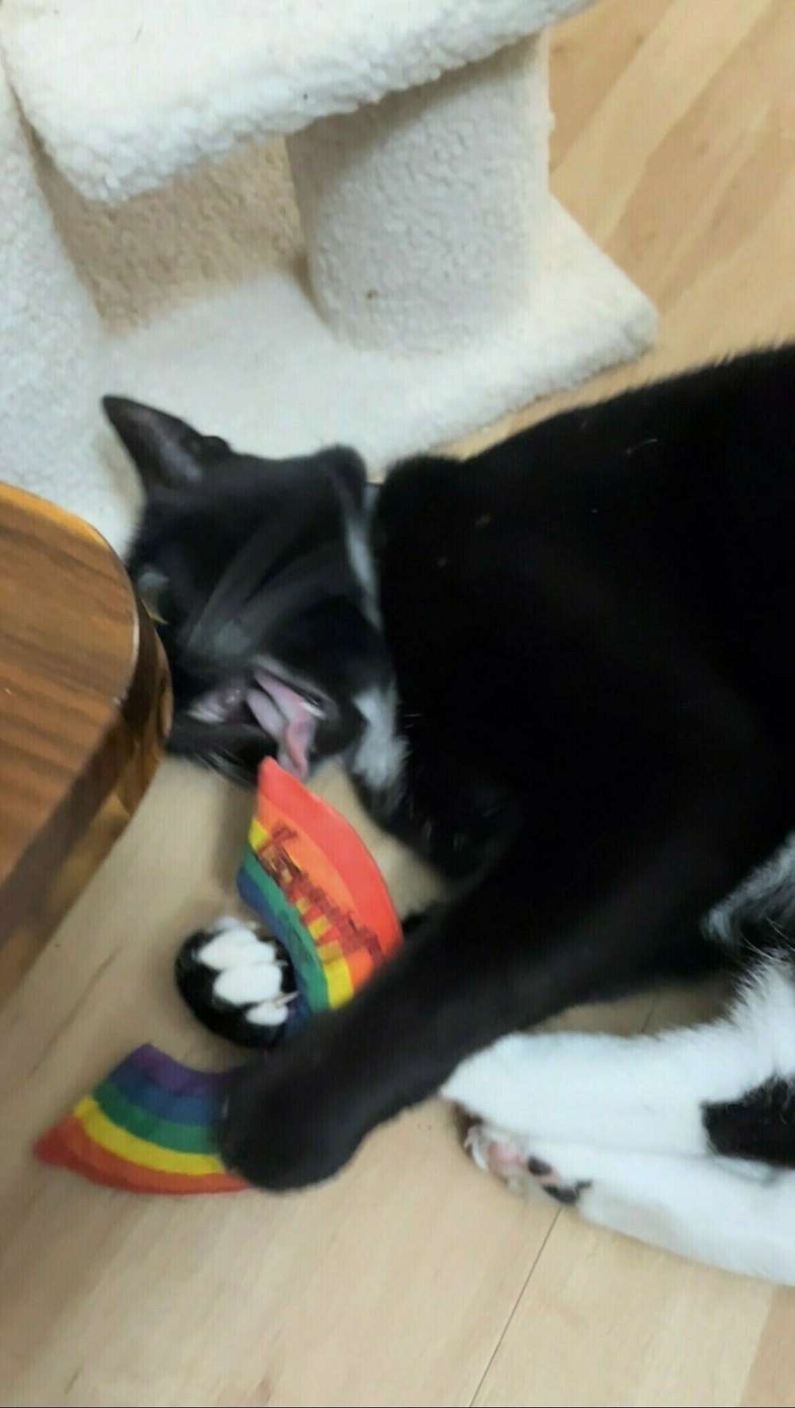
how far away is the point at (673, 301) from the camera in this shot
60.3 centimetres
Has the rainbow fabric toy located at (327, 971) got more than 20 centimetres of space between it and the camera? Return a boolean.
True
Say whether the point at (335, 722) sits closer to the lens than the point at (706, 277) does. Return a boolean.
True
From this vantage point, how far off is the point at (234, 1136)?
41.2 centimetres
